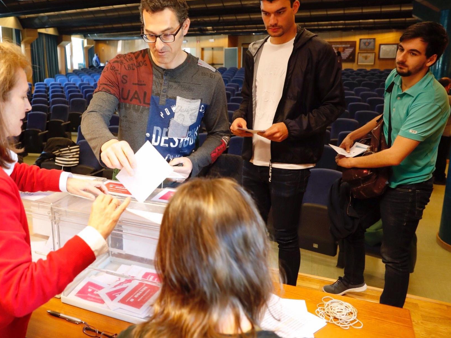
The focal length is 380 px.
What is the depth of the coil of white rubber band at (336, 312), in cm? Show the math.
Edge pixels: (317, 306), (363, 324)
Real size: about 16.8 cm
Size in the image = sqrt((363 - 317)^2 + (324 - 306)^2) = 49 px
Depth = focal length * real size / size in the image = 380 * 16.8 / 49 = 130.3 cm
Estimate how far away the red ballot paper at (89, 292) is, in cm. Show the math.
Edge pixels: (75, 293), (104, 302)
Real size: about 10.9 cm
Size in the image = sqrt((104 - 75)^2 + (302 - 293)^2) = 30 px
Depth = focal length * real size / size in the image = 380 * 10.9 / 30 = 138.1 cm
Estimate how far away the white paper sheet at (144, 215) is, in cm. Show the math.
Edge pixels: (126, 209), (162, 219)
Real size: about 12.0 cm
Size in the image = sqrt((162 - 126)^2 + (219 - 209)^2) = 37 px
Depth = focal length * real size / size in the image = 380 * 12.0 / 37 = 123.2 cm
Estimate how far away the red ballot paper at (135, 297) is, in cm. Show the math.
Edge pixels: (116, 302), (159, 286)
Real size: about 16.1 cm
Size in the image = sqrt((159 - 116)^2 + (302 - 286)^2) = 46 px
Depth = focal length * real size / size in the image = 380 * 16.1 / 46 = 133.0 cm
